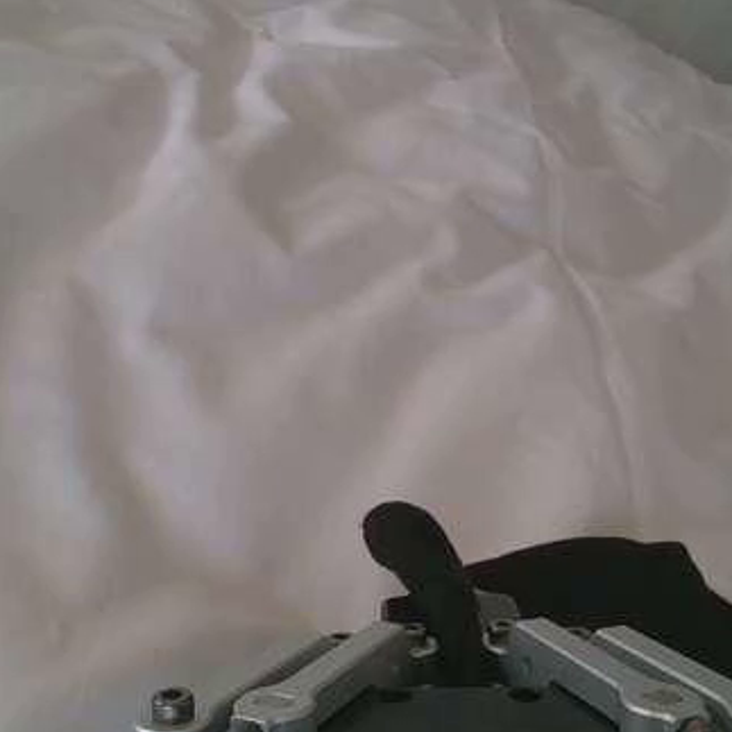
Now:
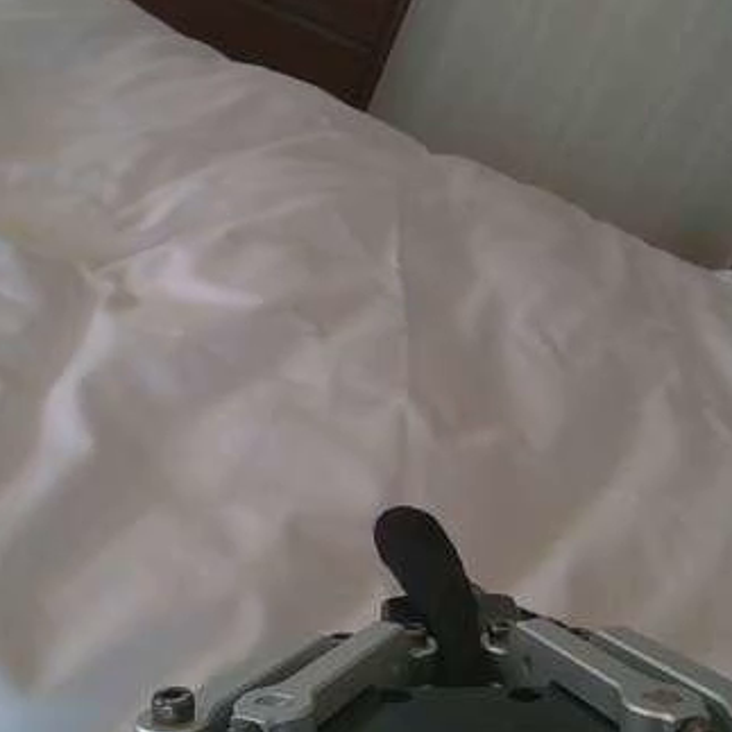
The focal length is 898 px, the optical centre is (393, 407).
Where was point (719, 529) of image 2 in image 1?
out of view
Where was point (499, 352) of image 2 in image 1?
[601, 123]
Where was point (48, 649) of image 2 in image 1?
[293, 236]
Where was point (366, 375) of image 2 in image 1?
[496, 111]
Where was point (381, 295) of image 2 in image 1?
[495, 62]
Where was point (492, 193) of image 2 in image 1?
[572, 13]
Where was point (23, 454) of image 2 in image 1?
[232, 119]
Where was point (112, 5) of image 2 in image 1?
out of view
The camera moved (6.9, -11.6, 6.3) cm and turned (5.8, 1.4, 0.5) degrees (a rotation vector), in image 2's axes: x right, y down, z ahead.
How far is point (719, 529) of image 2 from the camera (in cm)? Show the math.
In image 1: out of view, so can't triangulate
Depth by eye ≈ 59.8 cm
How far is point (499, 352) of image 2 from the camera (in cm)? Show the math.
In image 1: (601, 123)
Lens distortion: small
Corrected for the turn = (601, 123) rotated by (-5.8, -1.4, -0.5) degrees = (571, 220)
Parallax in y = 220 − 352 = -132 px
Pixels from centre = 220 − 407 = -187 px
Depth = (focal length × move down − pixels from centre × move ahead) / parallax = (898 × (-11.6) − (-187) × 6.3) / (-132) = (-10416.8 − (-1178.1)) / (-132) = -9238.7 / (-132) = 70.0 cm
